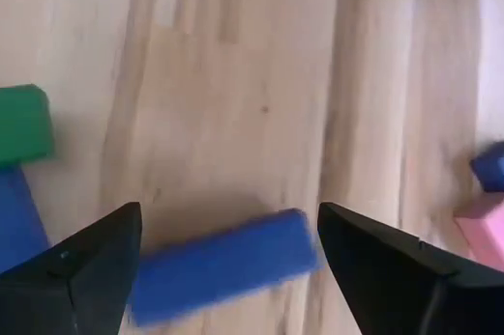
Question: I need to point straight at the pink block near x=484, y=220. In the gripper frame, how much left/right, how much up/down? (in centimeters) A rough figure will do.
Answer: Right 12 centimeters; down 2 centimeters

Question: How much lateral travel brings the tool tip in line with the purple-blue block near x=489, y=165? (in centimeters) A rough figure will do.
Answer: Right 13 centimeters

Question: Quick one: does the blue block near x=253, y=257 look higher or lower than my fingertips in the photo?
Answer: Lower

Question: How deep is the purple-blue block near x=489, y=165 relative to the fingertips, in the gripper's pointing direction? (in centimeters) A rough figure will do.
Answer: Around 5 centimeters

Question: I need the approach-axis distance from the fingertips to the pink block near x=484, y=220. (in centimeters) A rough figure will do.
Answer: Around 3 centimeters

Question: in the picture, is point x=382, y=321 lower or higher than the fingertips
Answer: Lower

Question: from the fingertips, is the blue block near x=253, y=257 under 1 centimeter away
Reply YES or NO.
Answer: NO

